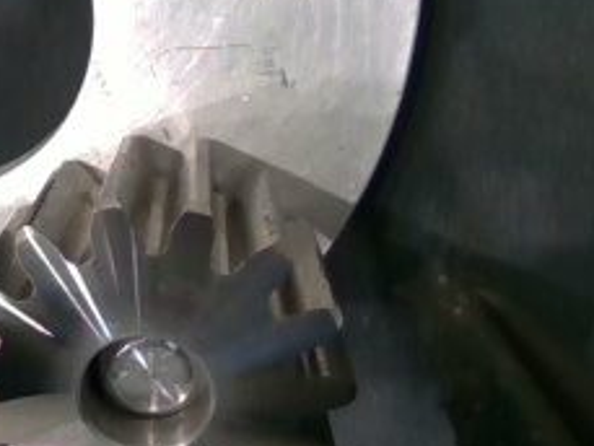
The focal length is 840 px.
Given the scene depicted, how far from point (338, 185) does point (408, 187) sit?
17 mm

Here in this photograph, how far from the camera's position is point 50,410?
0.335 feet

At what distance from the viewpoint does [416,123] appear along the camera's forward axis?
0.14 m

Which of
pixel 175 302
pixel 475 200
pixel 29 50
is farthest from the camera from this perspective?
pixel 475 200

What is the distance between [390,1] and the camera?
4.70 inches

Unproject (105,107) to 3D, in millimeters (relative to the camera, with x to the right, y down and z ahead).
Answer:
(-27, -16, 117)

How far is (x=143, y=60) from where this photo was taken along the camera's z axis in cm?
11.6

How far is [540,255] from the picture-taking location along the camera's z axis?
0.15 meters

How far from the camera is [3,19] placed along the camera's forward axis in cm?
11.9

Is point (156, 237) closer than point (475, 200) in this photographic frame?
Yes

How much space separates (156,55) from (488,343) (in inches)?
2.27

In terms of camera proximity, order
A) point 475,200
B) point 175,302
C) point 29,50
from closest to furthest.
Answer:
point 175,302, point 29,50, point 475,200

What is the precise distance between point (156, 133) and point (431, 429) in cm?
7.5

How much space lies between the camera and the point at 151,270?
0.10m

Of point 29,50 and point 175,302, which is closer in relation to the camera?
point 175,302

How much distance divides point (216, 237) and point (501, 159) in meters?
0.06

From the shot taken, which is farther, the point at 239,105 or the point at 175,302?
the point at 239,105

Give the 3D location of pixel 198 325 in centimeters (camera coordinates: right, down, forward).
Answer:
(-1.2, 1.2, 10.0)

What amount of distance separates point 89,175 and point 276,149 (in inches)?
1.05

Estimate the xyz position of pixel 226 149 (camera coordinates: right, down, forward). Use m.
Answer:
(-0.010, -0.010, 0.121)

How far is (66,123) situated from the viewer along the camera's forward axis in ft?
0.39

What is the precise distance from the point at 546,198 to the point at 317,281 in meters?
0.05

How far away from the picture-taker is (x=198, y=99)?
0.12m
